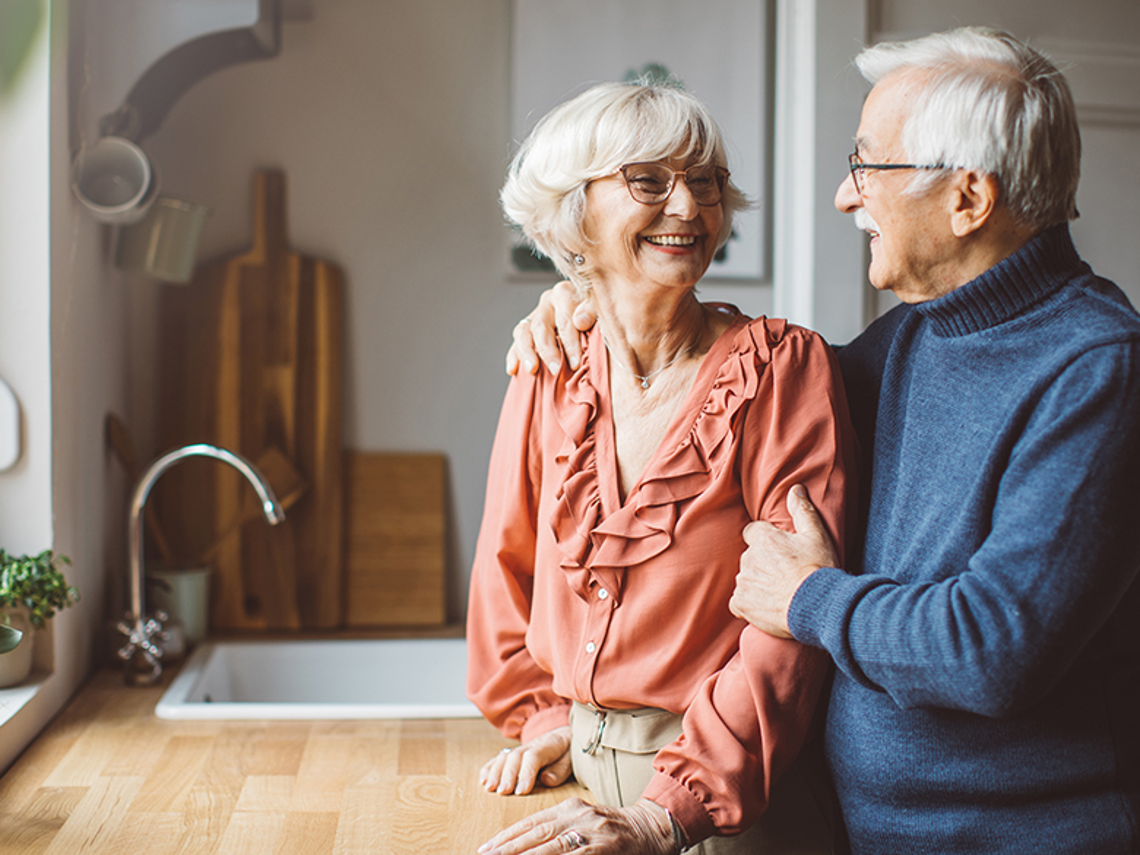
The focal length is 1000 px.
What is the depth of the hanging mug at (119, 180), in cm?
164.6
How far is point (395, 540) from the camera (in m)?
2.082
